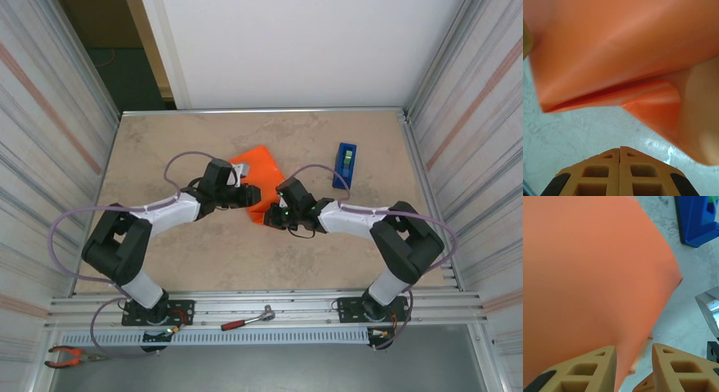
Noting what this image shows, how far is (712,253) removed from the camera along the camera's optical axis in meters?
0.399

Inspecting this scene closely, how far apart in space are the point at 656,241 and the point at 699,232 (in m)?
0.191

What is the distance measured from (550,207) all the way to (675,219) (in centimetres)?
27.8

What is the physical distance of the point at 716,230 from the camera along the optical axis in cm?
27.1

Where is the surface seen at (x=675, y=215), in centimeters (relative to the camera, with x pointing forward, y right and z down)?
(31.1, 10.9, -15.7)

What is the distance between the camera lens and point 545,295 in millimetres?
92

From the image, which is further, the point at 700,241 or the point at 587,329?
the point at 700,241

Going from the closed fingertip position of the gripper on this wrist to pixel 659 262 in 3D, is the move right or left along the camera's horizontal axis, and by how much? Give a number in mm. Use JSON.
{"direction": "right", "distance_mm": 28}

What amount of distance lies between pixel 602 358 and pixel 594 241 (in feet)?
0.256

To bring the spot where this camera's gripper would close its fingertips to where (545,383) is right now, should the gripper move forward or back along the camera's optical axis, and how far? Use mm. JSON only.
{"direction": "back", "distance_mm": 35}

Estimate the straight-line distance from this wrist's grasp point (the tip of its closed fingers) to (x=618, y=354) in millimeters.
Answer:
18

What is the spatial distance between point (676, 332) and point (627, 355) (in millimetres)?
180

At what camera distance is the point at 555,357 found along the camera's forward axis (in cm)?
9.1

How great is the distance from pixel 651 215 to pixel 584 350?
24.8 cm

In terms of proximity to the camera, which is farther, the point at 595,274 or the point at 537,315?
the point at 595,274

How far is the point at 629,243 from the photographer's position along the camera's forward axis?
0.130 metres

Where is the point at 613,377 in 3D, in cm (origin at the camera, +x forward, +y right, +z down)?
(8.3, -0.4, 4.4)

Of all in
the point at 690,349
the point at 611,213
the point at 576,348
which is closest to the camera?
the point at 576,348

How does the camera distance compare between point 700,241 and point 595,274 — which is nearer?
point 595,274

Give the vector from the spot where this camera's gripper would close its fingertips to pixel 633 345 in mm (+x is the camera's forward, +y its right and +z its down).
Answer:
(24, 2, 4)

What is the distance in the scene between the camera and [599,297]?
109mm

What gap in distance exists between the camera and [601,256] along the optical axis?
115mm

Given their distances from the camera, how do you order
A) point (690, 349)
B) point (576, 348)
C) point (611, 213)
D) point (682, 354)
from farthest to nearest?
point (690, 349), point (611, 213), point (576, 348), point (682, 354)

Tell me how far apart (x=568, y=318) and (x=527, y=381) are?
37 mm

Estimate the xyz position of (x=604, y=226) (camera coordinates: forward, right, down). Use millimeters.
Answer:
(119, -12, -50)

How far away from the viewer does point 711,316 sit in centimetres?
11.1

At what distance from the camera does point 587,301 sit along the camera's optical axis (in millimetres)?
105
